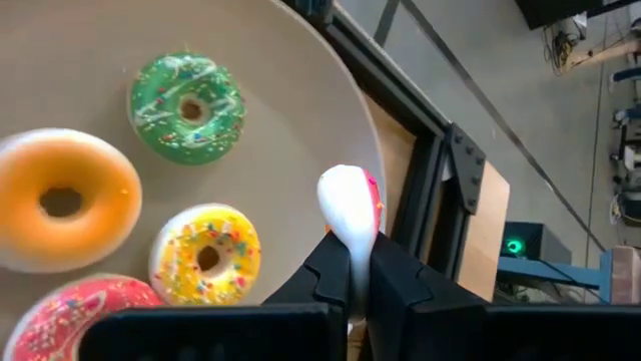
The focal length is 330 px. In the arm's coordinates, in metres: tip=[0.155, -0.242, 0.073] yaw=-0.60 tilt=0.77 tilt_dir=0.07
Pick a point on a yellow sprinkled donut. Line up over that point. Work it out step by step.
Yellow sprinkled donut: at (206, 255)
Going straight down, the gripper lands at: (258, 227)
Error right in the picture ~ -0.025 m
Error up in the picture ~ -0.013 m
Picture right, in the arm's axes = (cos(yaw), sin(yaw)) = (cos(-0.60), sin(-0.60)) = (0.825, -0.565)
Picture up, in the arm's axes = (-sin(yaw), cos(yaw)) = (0.565, 0.825)
Move = error right * picture right + error up * picture up = -0.025 * (0.825, -0.565) + (-0.013) * (0.565, 0.825) = (-0.028, 0.003) m
Goal = tip + move = (0.155, -0.242) + (-0.028, 0.003) = (0.127, -0.239) m
Distance to move = sqrt((-0.028)**2 + 0.003**2) = 0.028 m
Already lined up (within 0.02 m)? 0.028 >= 0.02, so no
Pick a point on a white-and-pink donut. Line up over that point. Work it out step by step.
White-and-pink donut: at (350, 207)
Going straight down, the gripper lands at: (258, 227)
Error right in the picture ~ -0.012 m (as if seen from straight overhead; perspective puts the point's pixel right of the landing spot)
Error up in the picture ~ 0.010 m
Picture right, in the arm's axes = (cos(yaw), sin(yaw)) = (cos(-0.60), sin(-0.60)) = (0.825, -0.565)
Picture up, in the arm's axes = (-sin(yaw), cos(yaw)) = (0.565, 0.825)
Move = error right * picture right + error up * picture up = -0.012 * (0.825, -0.565) + 0.010 * (0.565, 0.825) = (-0.004, 0.015) m
Goal = tip + move = (0.155, -0.242) + (-0.004, 0.015) = (0.151, -0.227) m
Distance to move = sqrt((-0.004)**2 + 0.015**2) = 0.016 m
Already lined up (within 0.02 m)? 0.016 < 0.02, so yes
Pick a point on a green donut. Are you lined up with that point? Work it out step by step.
Green donut: at (188, 107)
Going straight down, the gripper lands at: (258, 227)
Error right in the picture ~ -0.037 m
Error up in the picture ~ 0.057 m
Picture right, in the arm's axes = (cos(yaw), sin(yaw)) = (cos(-0.60), sin(-0.60)) = (0.825, -0.565)
Picture up, in the arm's axes = (-sin(yaw), cos(yaw)) = (0.565, 0.825)
Move = error right * picture right + error up * picture up = -0.037 * (0.825, -0.565) + 0.057 * (0.565, 0.825) = (0.002, 0.068) m
Goal = tip + move = (0.155, -0.242) + (0.002, 0.068) = (0.157, -0.174) m
Distance to move = sqrt(0.002**2 + 0.068**2) = 0.068 m
Lined up (within 0.02 m)? 0.068 >= 0.02, so no
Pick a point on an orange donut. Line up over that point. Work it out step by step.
Orange donut: at (62, 199)
Going straight down, the gripper lands at: (258, 227)
Error right in the picture ~ -0.080 m
Error up in the picture ~ 0.013 m
Picture right, in the arm's axes = (cos(yaw), sin(yaw)) = (cos(-0.60), sin(-0.60)) = (0.825, -0.565)
Picture up, in the arm's axes = (-sin(yaw), cos(yaw)) = (0.565, 0.825)
Move = error right * picture right + error up * picture up = -0.080 * (0.825, -0.565) + 0.013 * (0.565, 0.825) = (-0.059, 0.056) m
Goal = tip + move = (0.155, -0.242) + (-0.059, 0.056) = (0.096, -0.186) m
Distance to move = sqrt((-0.059)**2 + 0.056**2) = 0.081 m
Already lined up (within 0.02 m)? 0.081 >= 0.02, so no
